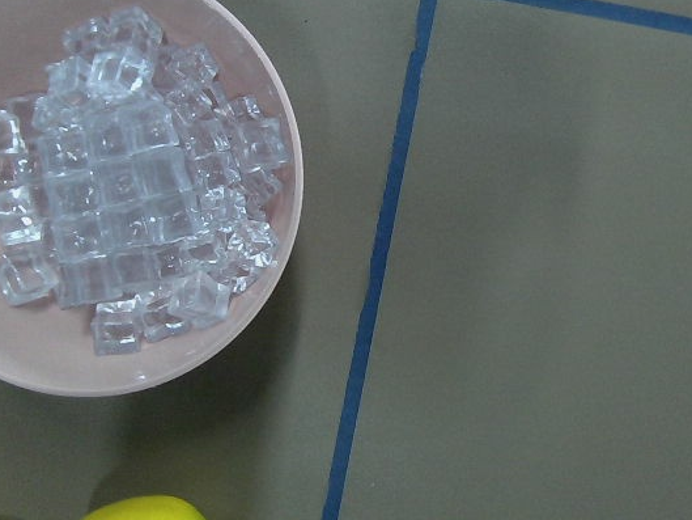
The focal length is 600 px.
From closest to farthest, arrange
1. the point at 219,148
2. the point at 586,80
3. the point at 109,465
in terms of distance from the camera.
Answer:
1. the point at 219,148
2. the point at 586,80
3. the point at 109,465

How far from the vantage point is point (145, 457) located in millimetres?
383

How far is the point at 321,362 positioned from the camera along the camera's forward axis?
376 mm

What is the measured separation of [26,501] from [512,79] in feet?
1.311

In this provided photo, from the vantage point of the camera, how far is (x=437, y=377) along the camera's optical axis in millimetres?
373

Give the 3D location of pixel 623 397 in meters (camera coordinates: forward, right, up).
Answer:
(0.368, 0.170, -0.084)

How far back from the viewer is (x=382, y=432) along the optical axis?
0.376 metres

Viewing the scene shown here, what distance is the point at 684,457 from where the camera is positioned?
367 millimetres

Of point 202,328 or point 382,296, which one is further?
point 382,296

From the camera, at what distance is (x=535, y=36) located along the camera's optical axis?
14.20 inches

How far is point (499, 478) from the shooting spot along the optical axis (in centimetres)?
37.4

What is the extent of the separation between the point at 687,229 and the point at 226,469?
1.045 ft

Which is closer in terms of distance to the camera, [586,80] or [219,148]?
[219,148]

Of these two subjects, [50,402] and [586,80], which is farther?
[50,402]

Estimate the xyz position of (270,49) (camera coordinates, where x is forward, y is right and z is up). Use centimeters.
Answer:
(36.9, -4.6, 12.9)

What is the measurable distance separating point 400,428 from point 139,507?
158mm

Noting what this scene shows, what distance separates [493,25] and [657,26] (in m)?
0.099

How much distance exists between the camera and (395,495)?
37.7cm

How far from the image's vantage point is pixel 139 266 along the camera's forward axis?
32.3 cm

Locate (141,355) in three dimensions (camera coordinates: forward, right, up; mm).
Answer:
(324, -107, -50)

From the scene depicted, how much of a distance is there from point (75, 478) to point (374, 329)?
0.210 m

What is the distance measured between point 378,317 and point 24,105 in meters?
0.231

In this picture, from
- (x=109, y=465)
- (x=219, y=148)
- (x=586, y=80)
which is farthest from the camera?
(x=109, y=465)
